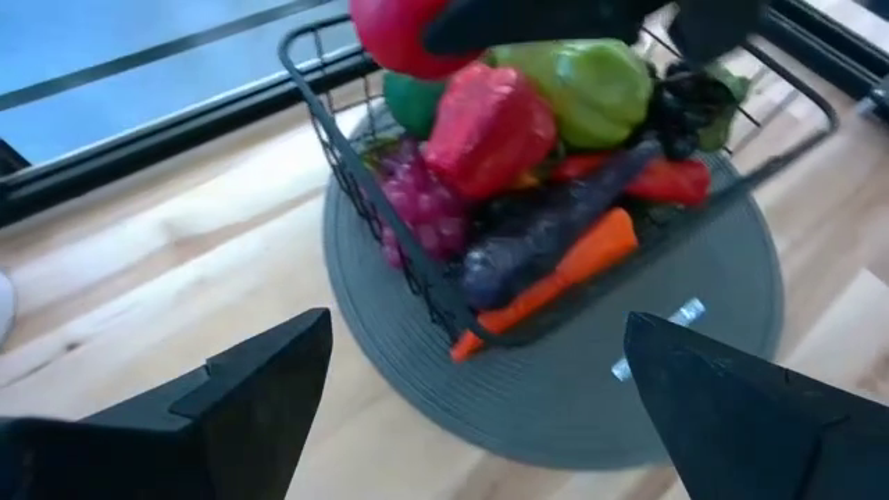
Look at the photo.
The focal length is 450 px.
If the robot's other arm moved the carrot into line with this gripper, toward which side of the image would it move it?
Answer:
Left
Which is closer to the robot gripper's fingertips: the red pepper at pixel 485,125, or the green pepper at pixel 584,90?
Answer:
The red pepper
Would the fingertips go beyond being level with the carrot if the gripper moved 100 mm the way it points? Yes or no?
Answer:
No
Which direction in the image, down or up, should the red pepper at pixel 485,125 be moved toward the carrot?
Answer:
Down
